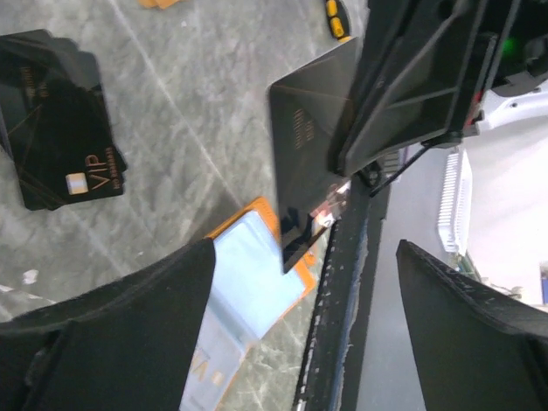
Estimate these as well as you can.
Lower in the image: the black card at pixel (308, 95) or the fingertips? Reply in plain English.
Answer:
In the image, the fingertips appear lower than the black card at pixel (308, 95).
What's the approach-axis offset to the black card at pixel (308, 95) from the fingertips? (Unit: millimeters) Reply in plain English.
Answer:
The along-axis distance from the fingertips to the black card at pixel (308, 95) works out to 34 mm.
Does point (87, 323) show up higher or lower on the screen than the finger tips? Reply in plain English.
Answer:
In the photo, point (87, 323) appears lower than the finger tips.
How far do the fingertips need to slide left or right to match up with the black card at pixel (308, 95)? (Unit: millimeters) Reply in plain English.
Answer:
To line the gripper up with the black card at pixel (308, 95), it needs to move 2 mm right.
